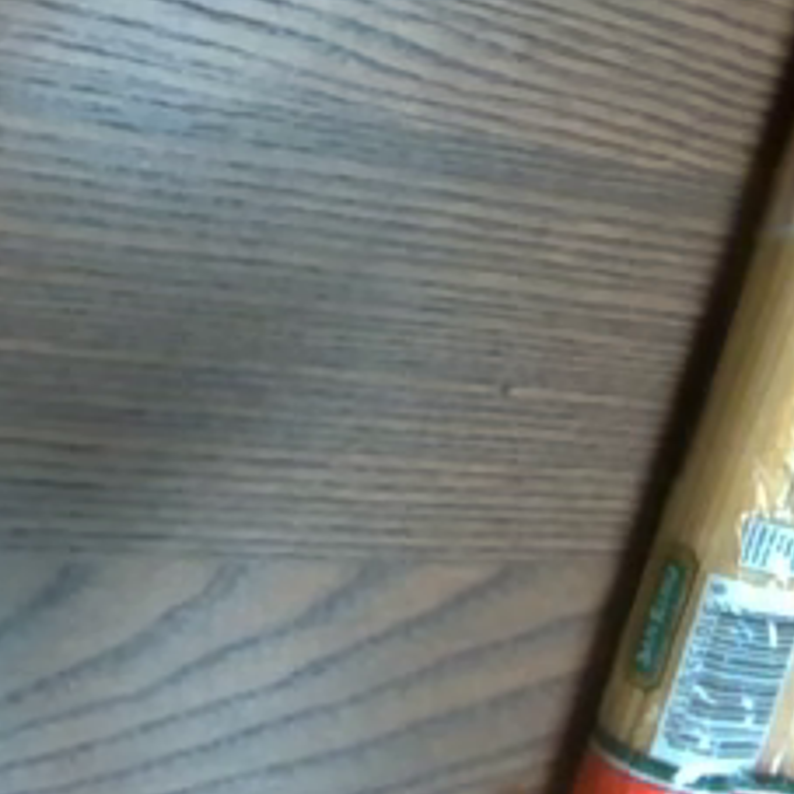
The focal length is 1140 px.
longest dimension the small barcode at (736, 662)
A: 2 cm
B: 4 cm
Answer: B
